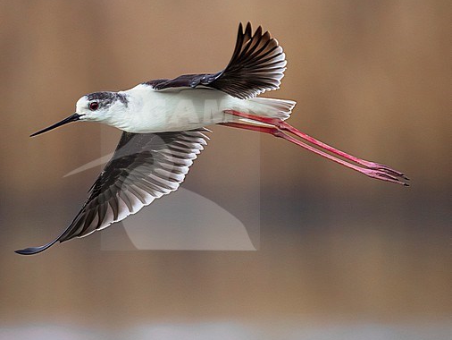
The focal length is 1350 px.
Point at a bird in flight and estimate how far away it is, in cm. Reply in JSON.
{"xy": [185, 130], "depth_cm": 176.5}
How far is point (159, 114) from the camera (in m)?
1.696
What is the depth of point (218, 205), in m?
2.391
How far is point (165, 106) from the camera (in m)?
1.701
